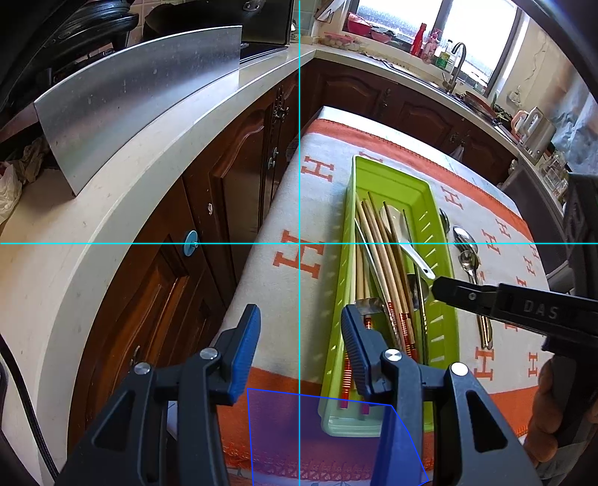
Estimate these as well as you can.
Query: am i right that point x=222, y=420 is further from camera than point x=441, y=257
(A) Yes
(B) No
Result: (B)
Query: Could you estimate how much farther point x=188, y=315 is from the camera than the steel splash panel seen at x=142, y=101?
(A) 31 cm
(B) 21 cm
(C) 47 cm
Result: (B)
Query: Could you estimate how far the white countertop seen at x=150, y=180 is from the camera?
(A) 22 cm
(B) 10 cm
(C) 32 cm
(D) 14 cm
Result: (D)
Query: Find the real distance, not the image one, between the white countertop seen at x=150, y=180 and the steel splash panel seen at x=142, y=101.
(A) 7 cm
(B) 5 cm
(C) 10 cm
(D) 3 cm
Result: (C)
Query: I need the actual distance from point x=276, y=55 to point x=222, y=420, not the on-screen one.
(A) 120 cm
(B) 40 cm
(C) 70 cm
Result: (C)
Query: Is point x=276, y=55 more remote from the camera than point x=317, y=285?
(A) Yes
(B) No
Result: (A)
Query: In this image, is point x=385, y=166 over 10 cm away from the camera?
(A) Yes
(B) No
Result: (A)
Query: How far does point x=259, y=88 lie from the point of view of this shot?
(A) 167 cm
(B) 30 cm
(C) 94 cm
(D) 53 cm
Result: (B)
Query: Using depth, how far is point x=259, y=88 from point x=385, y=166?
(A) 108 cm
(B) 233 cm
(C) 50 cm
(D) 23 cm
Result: (D)
